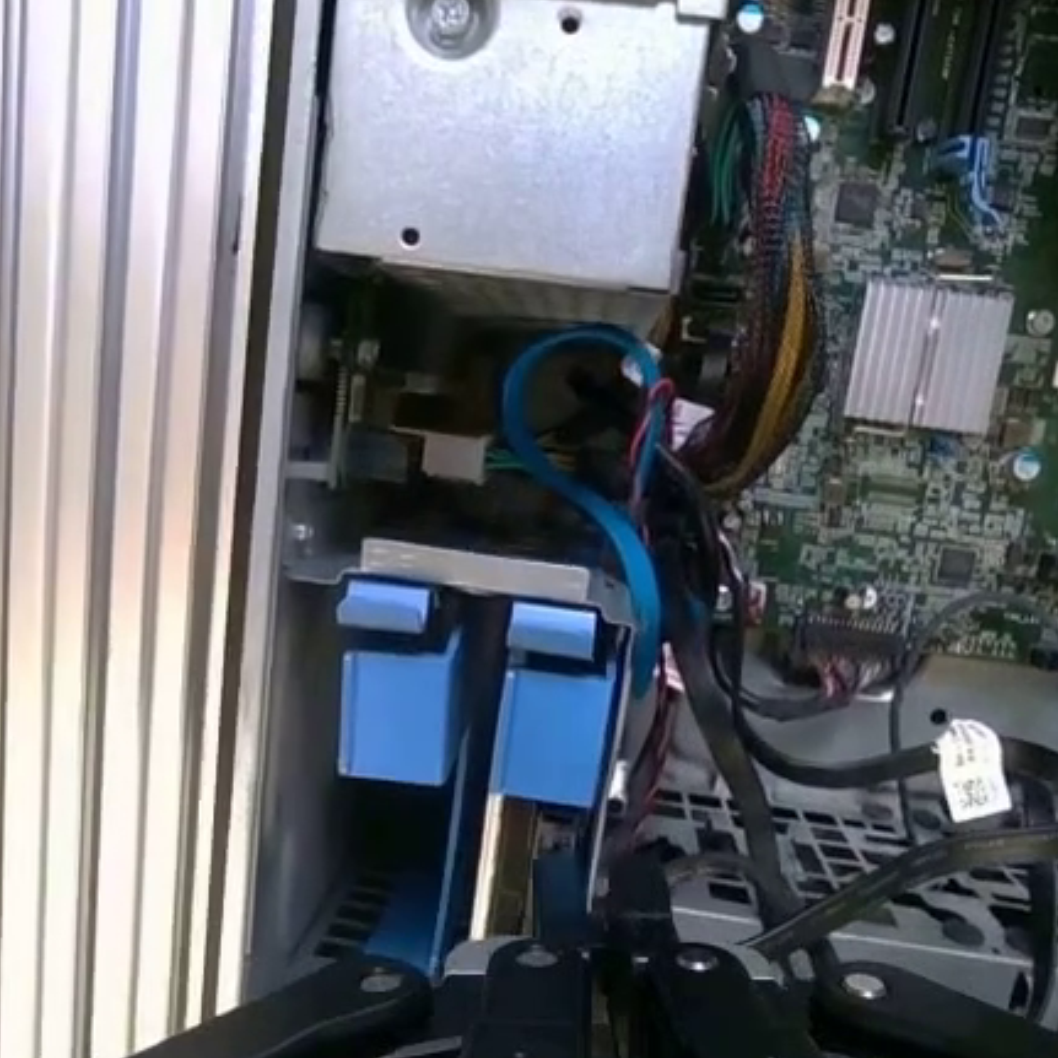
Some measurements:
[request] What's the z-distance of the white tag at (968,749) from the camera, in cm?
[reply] 21.3 cm
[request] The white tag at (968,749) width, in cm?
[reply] 1.3 cm
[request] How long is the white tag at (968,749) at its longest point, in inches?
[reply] 0.8 in
